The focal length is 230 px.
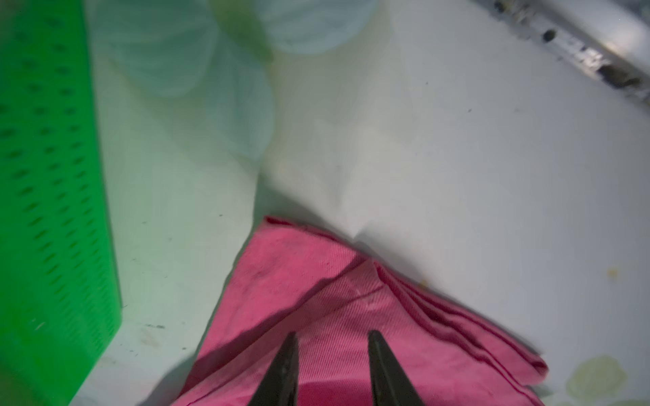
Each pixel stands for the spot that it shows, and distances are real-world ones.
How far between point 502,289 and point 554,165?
7.0cm

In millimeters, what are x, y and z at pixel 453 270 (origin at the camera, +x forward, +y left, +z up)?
(130, -73, -34)

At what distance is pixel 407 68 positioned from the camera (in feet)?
0.287

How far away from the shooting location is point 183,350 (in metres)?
0.228

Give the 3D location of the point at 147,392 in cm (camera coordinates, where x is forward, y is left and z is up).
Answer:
(30.4, 23.9, -23.0)

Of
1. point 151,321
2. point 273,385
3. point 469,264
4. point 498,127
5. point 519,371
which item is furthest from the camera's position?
point 151,321

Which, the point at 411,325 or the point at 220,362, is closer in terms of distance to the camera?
the point at 411,325

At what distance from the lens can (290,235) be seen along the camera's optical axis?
0.129 meters

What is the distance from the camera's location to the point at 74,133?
0.348 ft

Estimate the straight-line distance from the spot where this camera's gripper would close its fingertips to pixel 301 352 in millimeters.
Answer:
58

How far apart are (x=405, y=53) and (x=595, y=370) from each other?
0.743 feet

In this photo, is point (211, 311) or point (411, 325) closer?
point (411, 325)

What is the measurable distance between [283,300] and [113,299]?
0.452ft

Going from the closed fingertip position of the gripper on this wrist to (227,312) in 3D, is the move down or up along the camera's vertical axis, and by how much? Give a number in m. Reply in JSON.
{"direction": "down", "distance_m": 0.026}

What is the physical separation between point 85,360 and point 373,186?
231 millimetres

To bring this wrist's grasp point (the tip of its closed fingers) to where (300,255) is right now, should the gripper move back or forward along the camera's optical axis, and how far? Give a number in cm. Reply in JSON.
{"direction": "forward", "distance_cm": 4.1}

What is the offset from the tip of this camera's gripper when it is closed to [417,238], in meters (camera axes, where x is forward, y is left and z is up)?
(0.028, -0.049, 0.035)

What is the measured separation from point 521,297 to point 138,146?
0.748 ft

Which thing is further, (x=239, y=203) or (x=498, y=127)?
(x=239, y=203)

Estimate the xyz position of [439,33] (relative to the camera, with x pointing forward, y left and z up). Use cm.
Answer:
(8.1, -4.0, 5.8)

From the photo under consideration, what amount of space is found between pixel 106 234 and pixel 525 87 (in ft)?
0.775

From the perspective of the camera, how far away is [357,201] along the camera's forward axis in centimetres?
11.8

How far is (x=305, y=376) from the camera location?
14.4 cm

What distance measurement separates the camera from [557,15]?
7.4 cm

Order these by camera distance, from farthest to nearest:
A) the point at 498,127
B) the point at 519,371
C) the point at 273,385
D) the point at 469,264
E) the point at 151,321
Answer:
the point at 151,321 > the point at 519,371 > the point at 469,264 > the point at 498,127 > the point at 273,385

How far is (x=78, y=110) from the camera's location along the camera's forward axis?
4.10 inches

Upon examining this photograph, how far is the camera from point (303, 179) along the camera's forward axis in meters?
0.117
